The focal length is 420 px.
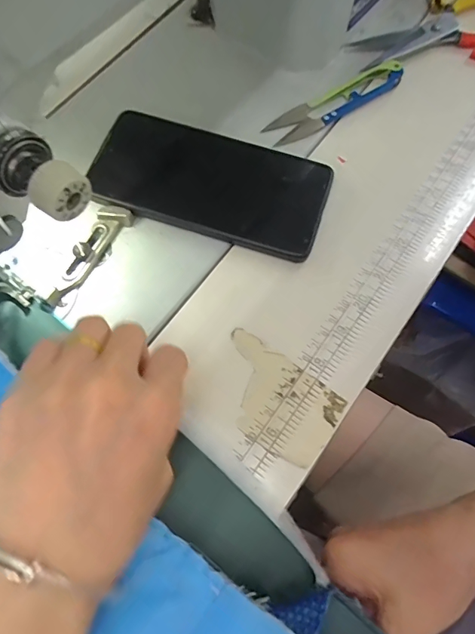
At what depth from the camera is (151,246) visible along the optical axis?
291mm

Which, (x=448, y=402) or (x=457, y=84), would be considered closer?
(x=457, y=84)

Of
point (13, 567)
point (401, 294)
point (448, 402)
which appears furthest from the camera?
point (448, 402)

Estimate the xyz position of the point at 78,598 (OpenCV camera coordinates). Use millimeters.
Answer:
(-54, 96, 143)

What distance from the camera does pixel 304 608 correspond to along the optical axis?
0.197 meters

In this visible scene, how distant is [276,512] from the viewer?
230 mm

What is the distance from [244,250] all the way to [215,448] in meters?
0.129

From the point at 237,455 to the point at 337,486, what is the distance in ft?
0.683

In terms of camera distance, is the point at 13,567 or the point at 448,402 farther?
the point at 448,402

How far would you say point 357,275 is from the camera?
280 mm

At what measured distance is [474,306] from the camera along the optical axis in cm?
53.5

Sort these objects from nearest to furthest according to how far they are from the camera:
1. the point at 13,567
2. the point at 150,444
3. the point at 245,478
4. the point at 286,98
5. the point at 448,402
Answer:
the point at 13,567
the point at 150,444
the point at 245,478
the point at 286,98
the point at 448,402

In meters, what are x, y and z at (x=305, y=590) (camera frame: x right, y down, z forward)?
(0.036, 0.146, 0.226)

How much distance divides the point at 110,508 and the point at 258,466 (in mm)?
103

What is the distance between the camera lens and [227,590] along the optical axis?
0.191 metres

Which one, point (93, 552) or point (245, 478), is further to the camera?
point (245, 478)

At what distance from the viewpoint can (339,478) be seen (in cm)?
40.2

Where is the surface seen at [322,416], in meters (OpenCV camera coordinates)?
(0.050, 0.059, 0.250)

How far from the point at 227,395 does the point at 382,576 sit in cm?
12.8

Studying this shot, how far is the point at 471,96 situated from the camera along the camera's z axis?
33.5 centimetres

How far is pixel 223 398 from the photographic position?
0.833 feet

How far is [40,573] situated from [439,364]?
0.697 meters

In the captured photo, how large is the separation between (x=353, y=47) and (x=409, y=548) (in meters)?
0.357
